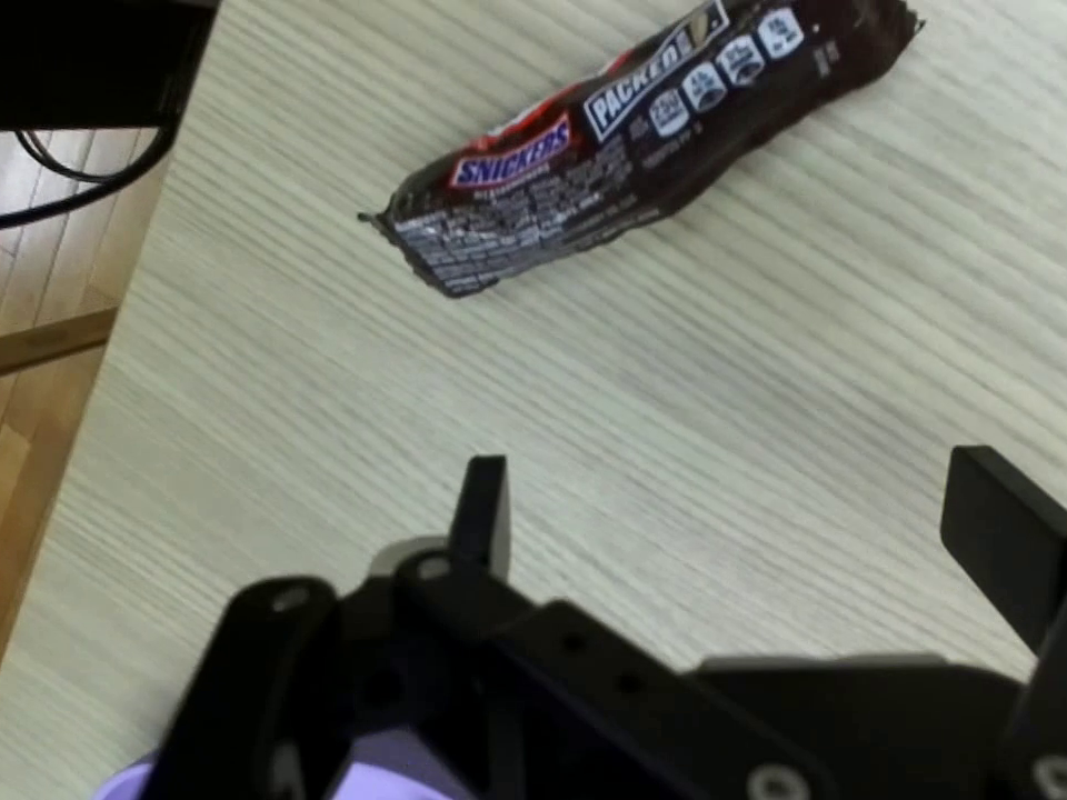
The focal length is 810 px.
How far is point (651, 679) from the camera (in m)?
0.08
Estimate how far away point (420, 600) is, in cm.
10.6
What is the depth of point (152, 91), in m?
0.48
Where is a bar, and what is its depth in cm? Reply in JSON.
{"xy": [635, 133], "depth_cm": 17.0}
